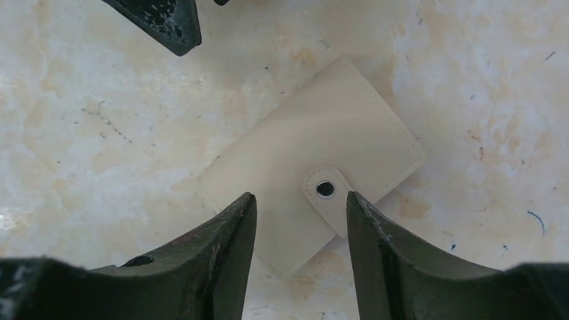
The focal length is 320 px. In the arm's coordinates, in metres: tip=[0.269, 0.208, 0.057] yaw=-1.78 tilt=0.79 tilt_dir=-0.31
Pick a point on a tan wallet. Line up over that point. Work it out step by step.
Tan wallet: at (332, 146)
Going straight down, the gripper lands at: (297, 190)
Offset right in the image: about 0.019 m
Offset up in the image: about 0.023 m
Image right, in the arm's axes = (cos(yaw), sin(yaw)) = (cos(-1.78), sin(-1.78)) = (-0.208, -0.978)
Image up, in the arm's axes = (-sin(yaw), cos(yaw)) = (0.978, -0.208)
Move = offset right * image right + offset up * image up = 0.019 * (-0.208, -0.978) + 0.023 * (0.978, -0.208) = (0.019, -0.023) m
Target = tip + move = (0.269, 0.208) + (0.019, -0.023) = (0.288, 0.185) m
Distance to move = sqrt(0.019^2 + (-0.023)^2) = 0.030 m
Lined up before moving (within 0.02 m)? 0.030 >= 0.02, so no
